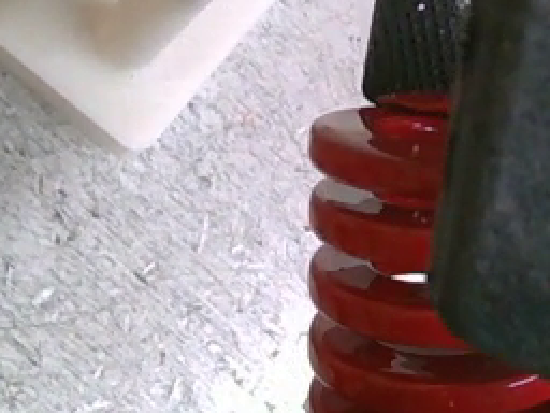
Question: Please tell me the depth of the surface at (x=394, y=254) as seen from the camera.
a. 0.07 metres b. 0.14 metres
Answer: a

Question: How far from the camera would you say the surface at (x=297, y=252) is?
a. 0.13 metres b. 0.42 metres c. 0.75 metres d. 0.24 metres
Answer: d

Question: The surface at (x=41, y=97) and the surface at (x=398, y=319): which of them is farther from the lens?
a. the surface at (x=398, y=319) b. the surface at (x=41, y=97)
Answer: b

